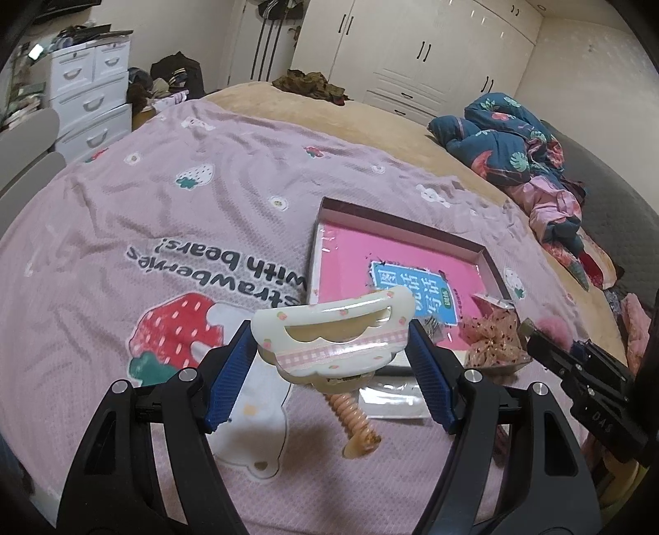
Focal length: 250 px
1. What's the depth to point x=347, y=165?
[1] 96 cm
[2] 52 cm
[2] 52 cm
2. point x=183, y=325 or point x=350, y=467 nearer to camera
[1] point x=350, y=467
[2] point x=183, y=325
[1] point x=350, y=467
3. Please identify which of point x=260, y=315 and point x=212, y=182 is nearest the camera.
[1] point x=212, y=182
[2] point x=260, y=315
[2] point x=260, y=315
